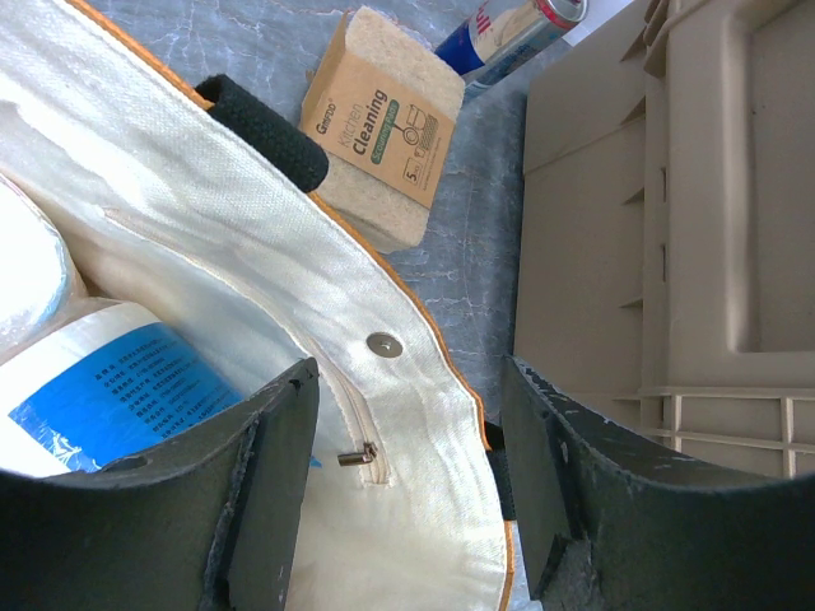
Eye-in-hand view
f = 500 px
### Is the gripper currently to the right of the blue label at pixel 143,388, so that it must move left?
yes

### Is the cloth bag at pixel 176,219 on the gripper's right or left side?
Pretty sure it's left.

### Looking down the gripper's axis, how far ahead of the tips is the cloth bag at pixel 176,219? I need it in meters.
That'd be 0.032 meters.

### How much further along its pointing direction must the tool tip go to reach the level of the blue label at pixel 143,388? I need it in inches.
Something like 0.5 inches.

